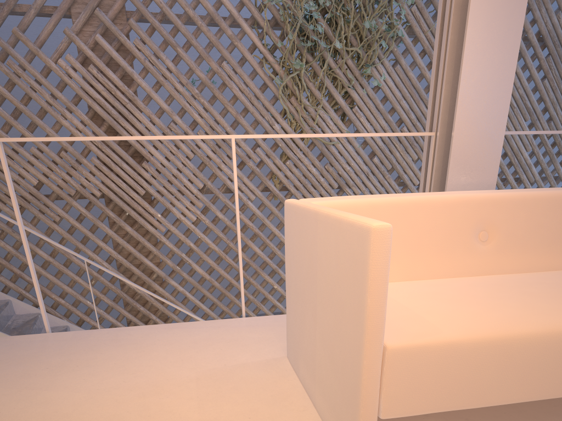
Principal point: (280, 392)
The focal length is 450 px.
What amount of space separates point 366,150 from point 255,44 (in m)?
1.90

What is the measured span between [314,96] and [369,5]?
1.63 ft

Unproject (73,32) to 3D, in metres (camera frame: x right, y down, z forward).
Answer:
(-0.95, -1.64, 2.06)

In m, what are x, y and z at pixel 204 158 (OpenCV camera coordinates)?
(-0.41, -1.25, 2.42)

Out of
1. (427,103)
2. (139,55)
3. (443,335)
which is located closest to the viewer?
(443,335)

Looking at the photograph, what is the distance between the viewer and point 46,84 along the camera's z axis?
2.10 m

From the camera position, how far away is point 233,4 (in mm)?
3331

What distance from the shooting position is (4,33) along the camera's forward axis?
3.16 metres

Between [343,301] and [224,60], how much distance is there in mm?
2353

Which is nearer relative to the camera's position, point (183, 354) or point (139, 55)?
point (183, 354)

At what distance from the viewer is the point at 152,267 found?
8.44 feet

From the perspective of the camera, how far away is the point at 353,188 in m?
2.73

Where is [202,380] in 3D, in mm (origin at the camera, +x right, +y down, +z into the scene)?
(-170, -25, 974)

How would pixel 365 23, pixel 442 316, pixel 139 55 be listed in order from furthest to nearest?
pixel 365 23
pixel 139 55
pixel 442 316

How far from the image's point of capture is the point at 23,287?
12.8 feet

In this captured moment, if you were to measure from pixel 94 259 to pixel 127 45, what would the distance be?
1013mm

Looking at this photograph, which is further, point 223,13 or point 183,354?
point 223,13

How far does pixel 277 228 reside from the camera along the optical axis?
275cm

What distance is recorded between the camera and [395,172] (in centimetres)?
407

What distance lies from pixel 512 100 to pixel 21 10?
2714 mm

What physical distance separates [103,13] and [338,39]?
1.16m

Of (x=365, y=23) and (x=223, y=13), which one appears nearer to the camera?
(x=365, y=23)

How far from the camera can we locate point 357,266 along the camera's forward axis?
1.82 feet
